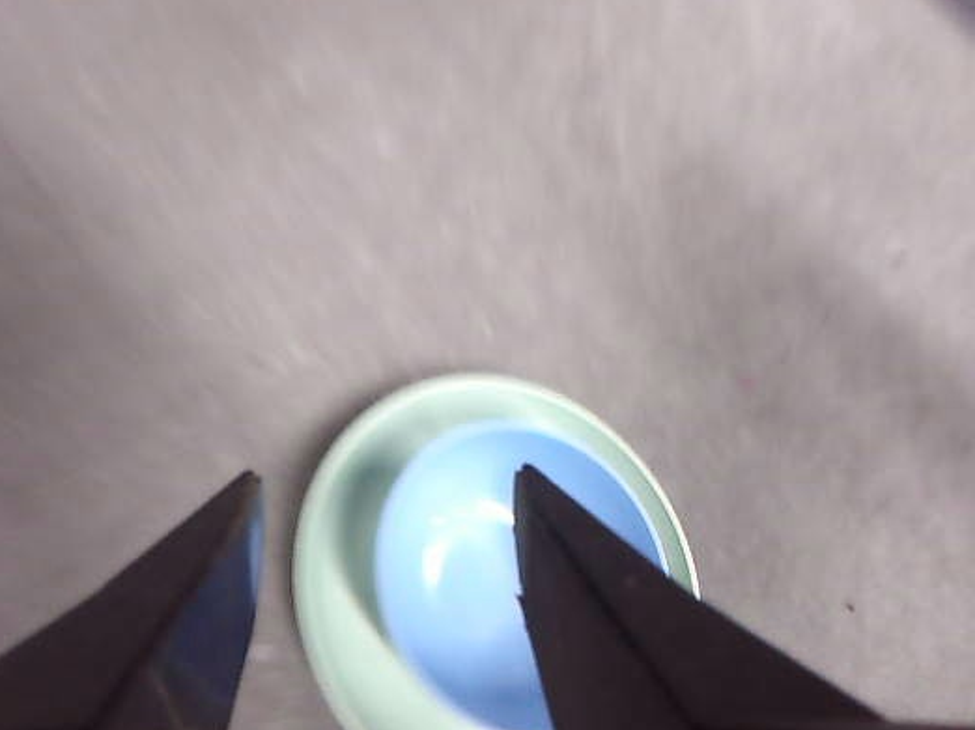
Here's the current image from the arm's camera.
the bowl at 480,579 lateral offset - 4.3 cm right
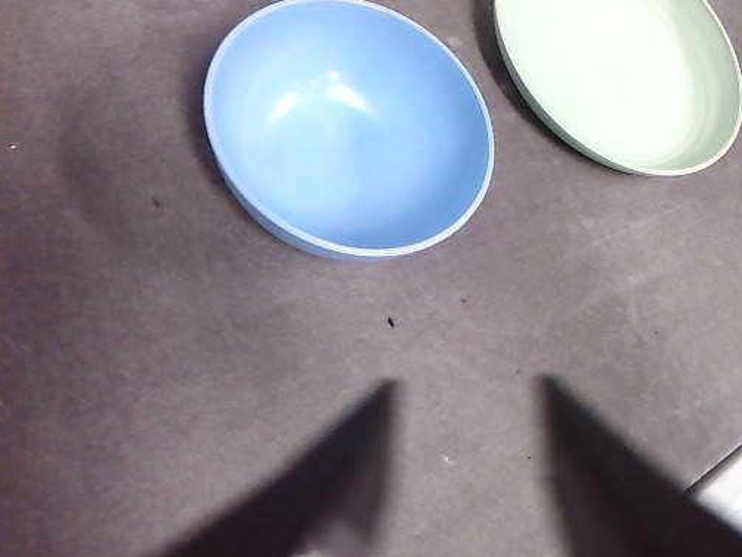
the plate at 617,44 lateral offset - 10.5 cm right
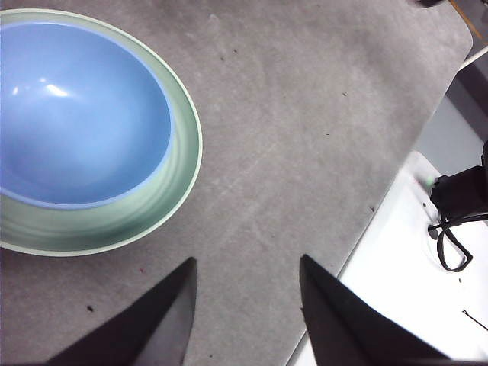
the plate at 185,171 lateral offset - 5.4 cm left
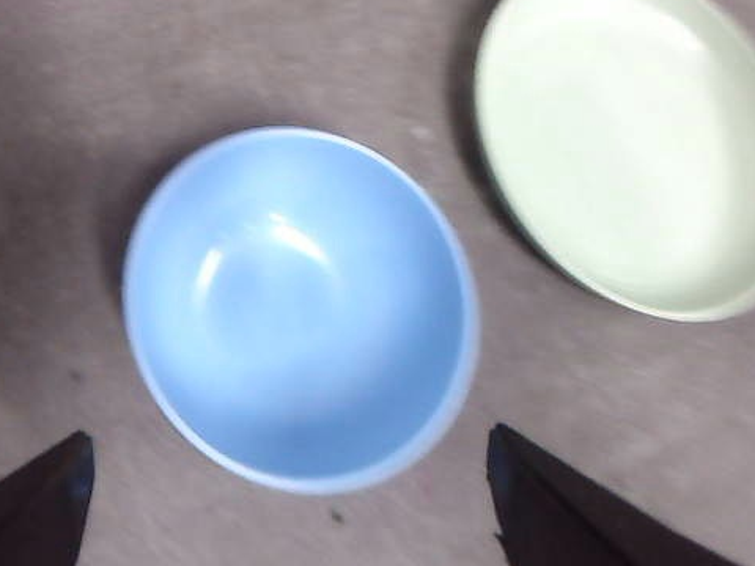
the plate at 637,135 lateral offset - 19.0 cm right
